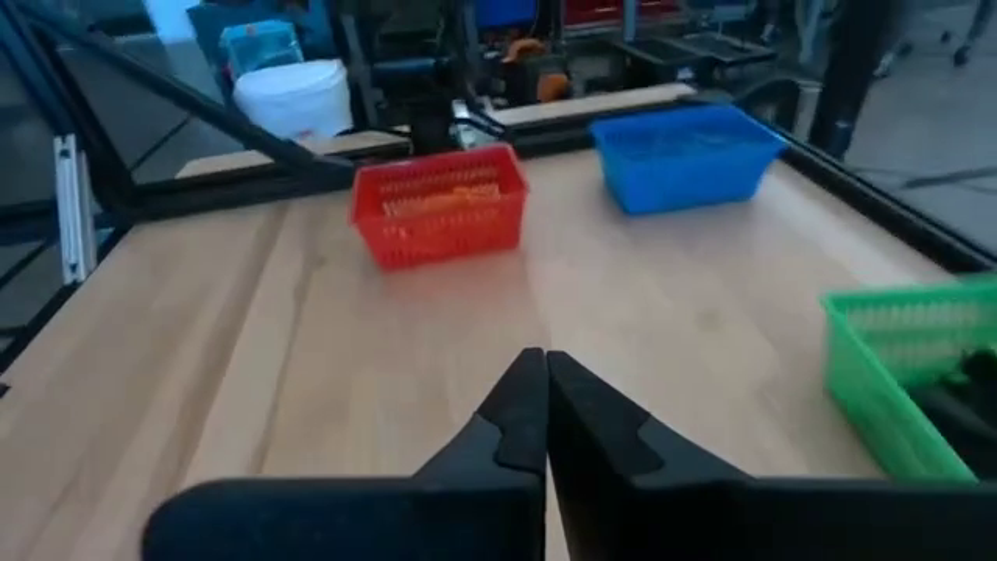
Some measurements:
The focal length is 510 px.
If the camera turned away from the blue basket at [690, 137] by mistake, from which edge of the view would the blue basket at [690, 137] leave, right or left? right
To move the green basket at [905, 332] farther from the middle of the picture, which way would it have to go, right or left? right
